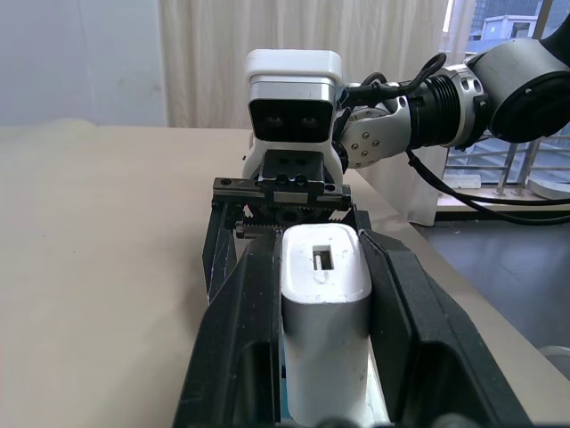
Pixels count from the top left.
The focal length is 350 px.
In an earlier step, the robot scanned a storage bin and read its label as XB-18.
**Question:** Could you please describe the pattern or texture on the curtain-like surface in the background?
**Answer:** Vertical folds or streaks

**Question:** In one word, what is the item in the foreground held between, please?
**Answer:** Fingers

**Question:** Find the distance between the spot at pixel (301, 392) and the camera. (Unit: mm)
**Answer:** around 95 mm

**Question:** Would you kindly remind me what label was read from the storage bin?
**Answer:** The label read from the storage bin was XB-18.

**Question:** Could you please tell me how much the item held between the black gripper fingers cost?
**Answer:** I'm sorry, but the photo can't show what it cost.

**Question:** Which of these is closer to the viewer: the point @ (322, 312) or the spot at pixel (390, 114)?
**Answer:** the point @ (322, 312)

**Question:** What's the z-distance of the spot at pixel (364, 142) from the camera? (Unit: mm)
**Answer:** around 273 mm

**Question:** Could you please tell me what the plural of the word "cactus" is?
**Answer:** The plural of "cactus" is "cacti", although "cactuses" is also accepted.

